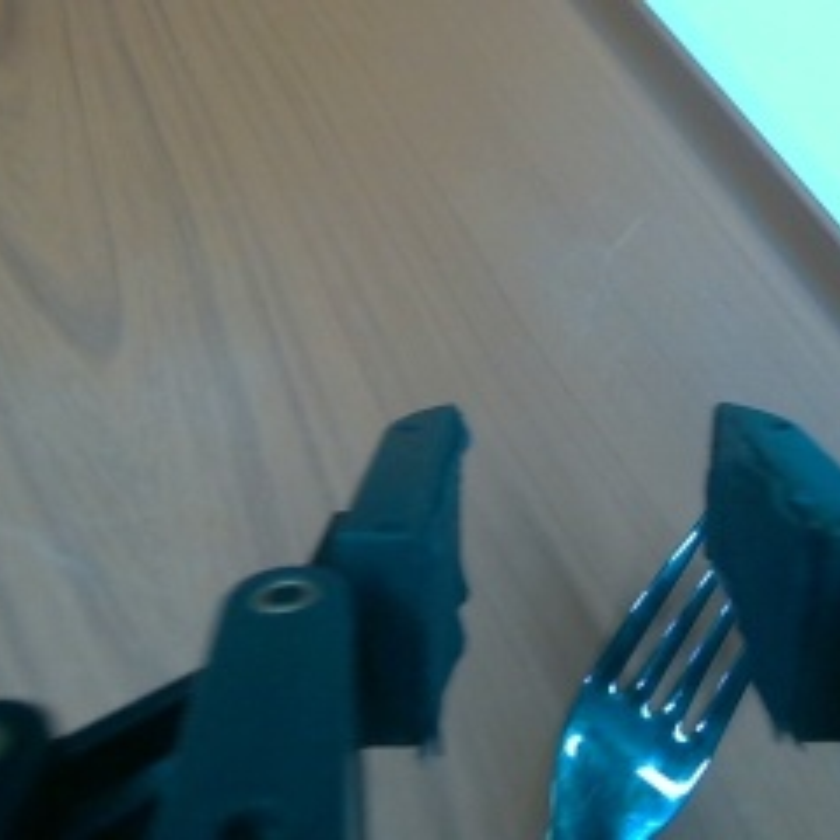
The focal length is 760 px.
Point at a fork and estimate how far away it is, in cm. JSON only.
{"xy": [631, 750], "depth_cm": 13.1}
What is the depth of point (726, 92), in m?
0.19
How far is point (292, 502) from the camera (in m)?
0.15
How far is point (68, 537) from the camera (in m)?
0.15
